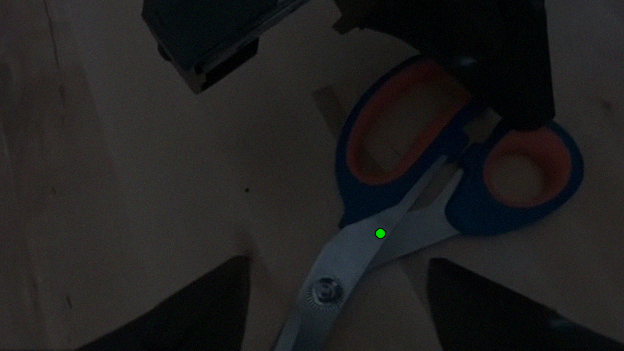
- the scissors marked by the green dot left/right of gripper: right
